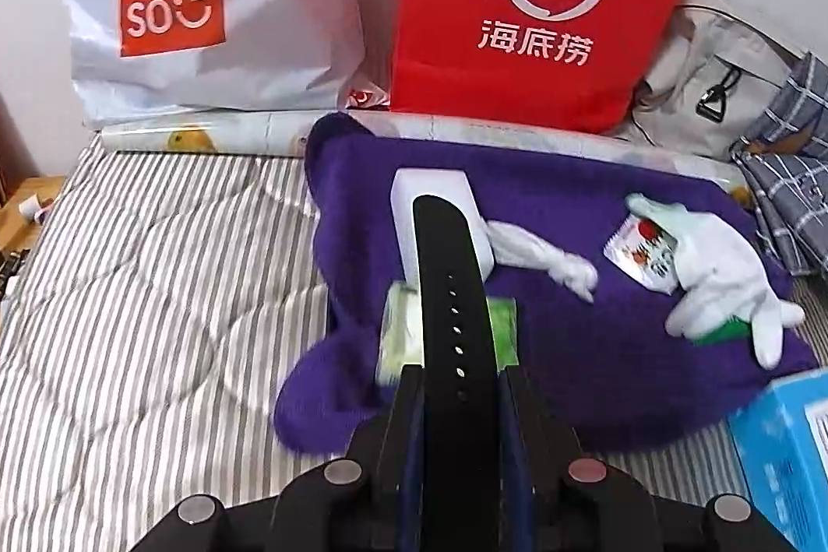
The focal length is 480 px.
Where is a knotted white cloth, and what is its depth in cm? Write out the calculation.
Pixel: (547, 259)
Edge pixels: (487, 236), (597, 283)
Size in pixels = sqrt((597 - 487)**2 + (283 - 236)**2) = 120 px
True size ~ 7.9 cm
Depth = focal length * true size / size in pixels = 480 * 7.9 / 120 = 31.6 cm
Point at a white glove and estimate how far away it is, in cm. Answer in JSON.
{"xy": [719, 294], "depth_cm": 29.9}
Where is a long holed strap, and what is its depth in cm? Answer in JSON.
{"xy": [452, 310], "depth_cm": 13.7}
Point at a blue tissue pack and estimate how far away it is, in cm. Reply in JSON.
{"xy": [812, 465], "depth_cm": 21.0}
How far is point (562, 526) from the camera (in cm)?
6.8
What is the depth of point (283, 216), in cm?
31.9
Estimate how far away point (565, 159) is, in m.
0.36
